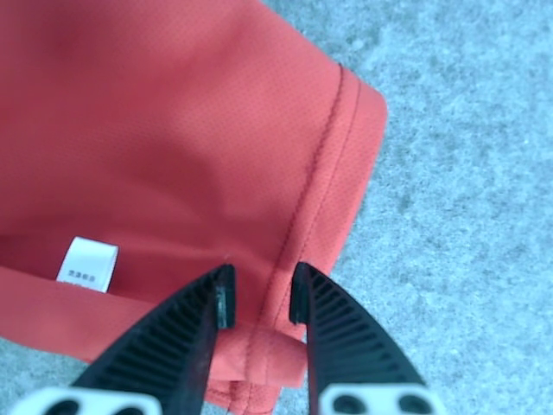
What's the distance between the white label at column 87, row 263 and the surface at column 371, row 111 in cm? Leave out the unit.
10.8
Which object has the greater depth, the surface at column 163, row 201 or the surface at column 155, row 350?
surface at column 163, row 201
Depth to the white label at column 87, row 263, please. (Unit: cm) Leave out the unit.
13.3
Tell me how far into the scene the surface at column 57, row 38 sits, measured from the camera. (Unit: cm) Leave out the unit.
12.5
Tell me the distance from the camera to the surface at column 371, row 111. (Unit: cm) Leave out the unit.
12.9
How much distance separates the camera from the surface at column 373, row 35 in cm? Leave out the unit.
14.2
